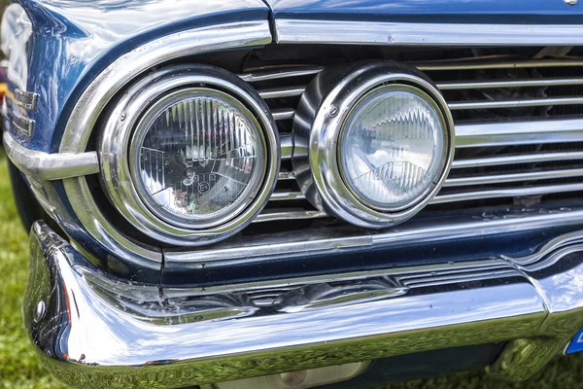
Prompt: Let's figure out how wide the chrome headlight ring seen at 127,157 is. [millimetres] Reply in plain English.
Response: About 178mm, judging by the image.

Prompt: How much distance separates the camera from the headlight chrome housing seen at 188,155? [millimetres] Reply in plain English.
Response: 999mm, roughly.

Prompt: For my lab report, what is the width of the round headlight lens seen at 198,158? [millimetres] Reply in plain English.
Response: Somewhere near 140mm.

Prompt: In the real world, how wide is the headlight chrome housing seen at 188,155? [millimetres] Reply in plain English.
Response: That'd be about 181mm.

